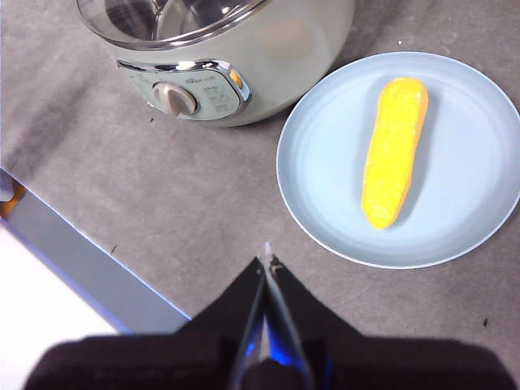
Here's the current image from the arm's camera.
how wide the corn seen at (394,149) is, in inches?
1.4 in
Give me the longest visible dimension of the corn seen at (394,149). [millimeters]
131 mm
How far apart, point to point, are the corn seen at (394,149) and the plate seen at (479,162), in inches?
2.9 in
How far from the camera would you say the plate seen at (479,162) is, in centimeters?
30.5 cm
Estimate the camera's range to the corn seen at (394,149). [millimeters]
297 mm
